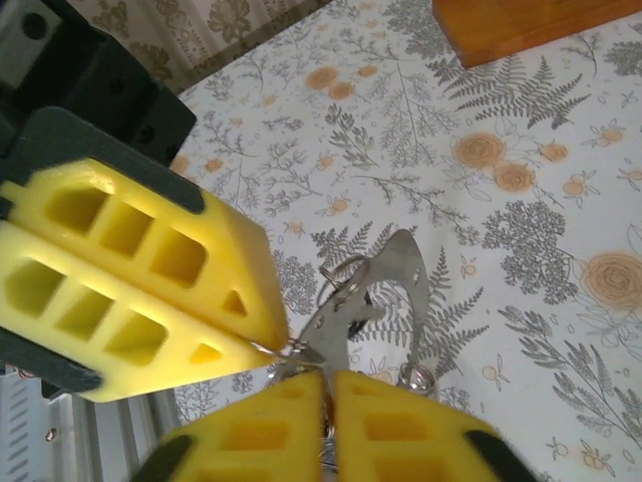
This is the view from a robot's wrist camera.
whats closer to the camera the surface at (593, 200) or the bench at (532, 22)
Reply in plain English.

The surface at (593, 200).

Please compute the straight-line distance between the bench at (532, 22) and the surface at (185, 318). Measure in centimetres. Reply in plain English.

It comes to 44.3 cm.

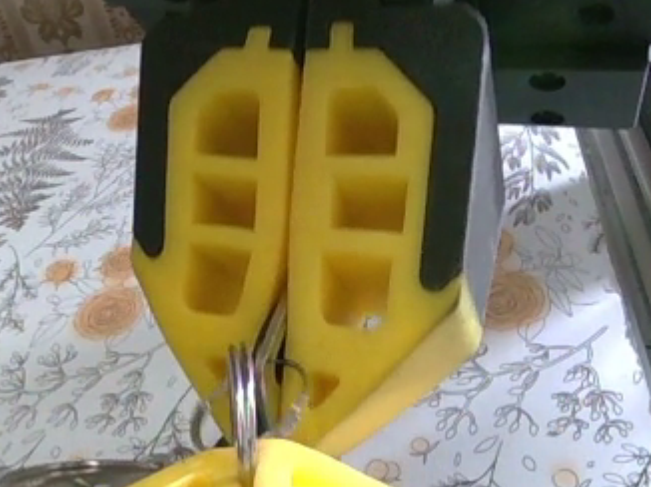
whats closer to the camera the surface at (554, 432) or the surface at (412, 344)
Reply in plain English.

The surface at (412, 344).

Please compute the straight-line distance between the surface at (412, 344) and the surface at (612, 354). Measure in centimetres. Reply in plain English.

It comes to 25.9 cm.

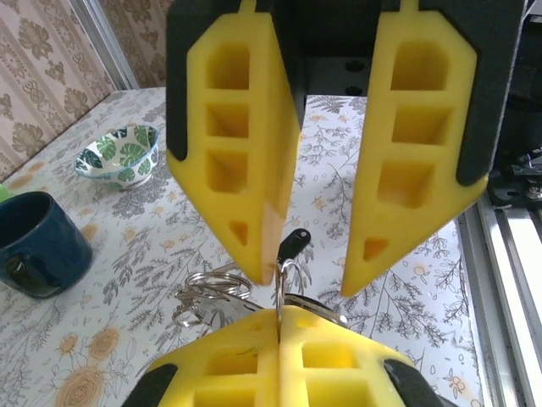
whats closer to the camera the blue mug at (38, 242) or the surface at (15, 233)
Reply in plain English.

The blue mug at (38, 242).

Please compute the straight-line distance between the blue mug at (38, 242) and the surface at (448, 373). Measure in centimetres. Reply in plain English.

It comes to 37.2 cm.

